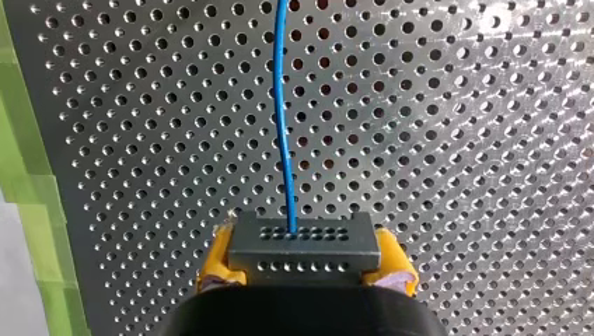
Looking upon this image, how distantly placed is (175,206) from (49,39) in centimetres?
15.9

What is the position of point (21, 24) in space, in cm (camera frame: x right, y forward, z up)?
(-20.7, 31.5, 11.6)

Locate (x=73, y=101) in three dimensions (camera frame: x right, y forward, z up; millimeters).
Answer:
(-178, 336, 62)

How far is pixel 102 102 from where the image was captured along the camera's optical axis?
335mm

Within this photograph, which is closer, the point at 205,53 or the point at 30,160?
the point at 205,53

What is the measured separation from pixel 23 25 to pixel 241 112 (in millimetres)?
174

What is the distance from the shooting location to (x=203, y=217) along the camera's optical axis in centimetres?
36.7

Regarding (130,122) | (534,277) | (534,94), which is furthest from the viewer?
(534,277)

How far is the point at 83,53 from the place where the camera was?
0.321 metres

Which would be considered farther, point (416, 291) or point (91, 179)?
point (416, 291)

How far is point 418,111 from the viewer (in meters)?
0.323

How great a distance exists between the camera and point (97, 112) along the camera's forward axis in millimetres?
337

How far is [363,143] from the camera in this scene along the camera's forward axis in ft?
1.099

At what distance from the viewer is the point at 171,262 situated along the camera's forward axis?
0.385 m

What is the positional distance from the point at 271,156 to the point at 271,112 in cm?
3.7

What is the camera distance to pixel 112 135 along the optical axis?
13.51 inches

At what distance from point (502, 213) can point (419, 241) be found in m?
0.070

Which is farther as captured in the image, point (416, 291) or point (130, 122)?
point (416, 291)

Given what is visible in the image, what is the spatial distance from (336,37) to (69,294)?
1.117 ft

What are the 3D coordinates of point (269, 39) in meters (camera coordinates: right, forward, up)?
(-0.022, 0.314, 0.104)

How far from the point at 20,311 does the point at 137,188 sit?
0.195m

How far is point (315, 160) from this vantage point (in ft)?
1.122

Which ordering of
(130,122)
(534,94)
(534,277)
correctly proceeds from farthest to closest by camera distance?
(534,277), (130,122), (534,94)
